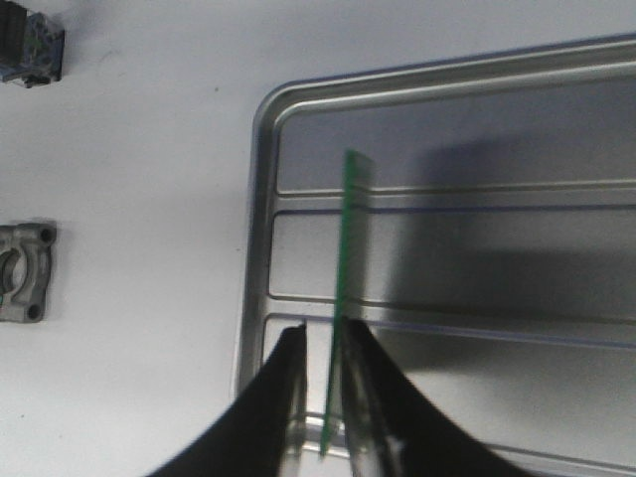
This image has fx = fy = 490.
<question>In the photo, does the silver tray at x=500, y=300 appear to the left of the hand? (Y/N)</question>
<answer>N</answer>
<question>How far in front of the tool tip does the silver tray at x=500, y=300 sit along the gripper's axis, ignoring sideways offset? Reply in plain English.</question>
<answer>Only counting the approach direction, the silver tray at x=500, y=300 is forward of the fingertip plane by 5.8 centimetres.</answer>
